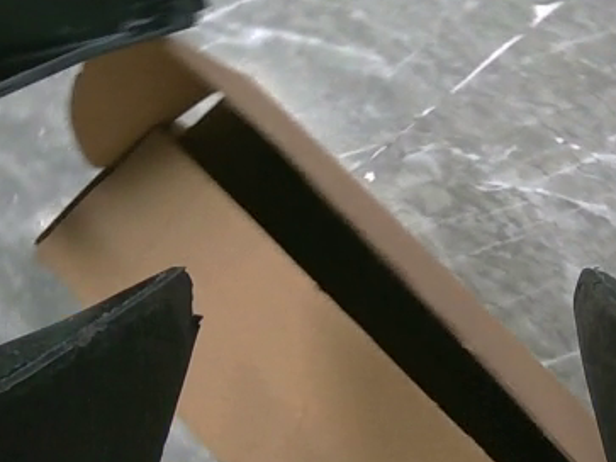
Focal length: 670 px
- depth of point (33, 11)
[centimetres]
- 16.3 centimetres.
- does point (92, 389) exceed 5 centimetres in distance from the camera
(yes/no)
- Yes.
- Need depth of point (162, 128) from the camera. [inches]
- 8.7 inches.
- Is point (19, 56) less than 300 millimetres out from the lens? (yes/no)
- Yes.
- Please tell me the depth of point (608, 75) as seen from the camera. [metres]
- 0.405 metres.
